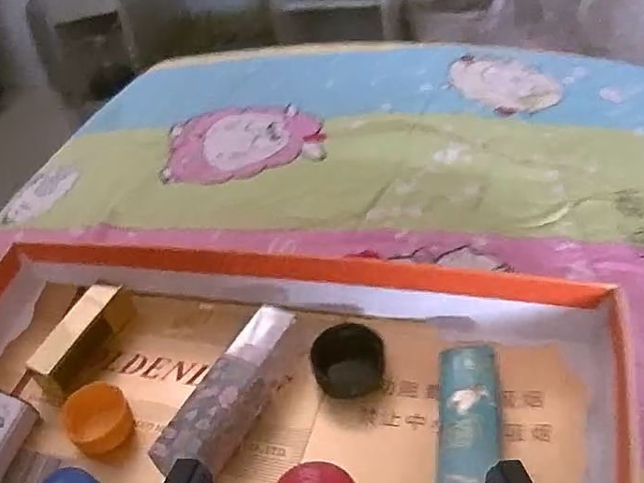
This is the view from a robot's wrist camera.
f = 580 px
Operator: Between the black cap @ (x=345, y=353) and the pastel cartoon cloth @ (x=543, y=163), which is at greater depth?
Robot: The pastel cartoon cloth.
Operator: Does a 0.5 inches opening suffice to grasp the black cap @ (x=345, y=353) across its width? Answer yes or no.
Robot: No.
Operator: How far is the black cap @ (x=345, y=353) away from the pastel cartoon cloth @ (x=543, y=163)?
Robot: 7.2 inches.
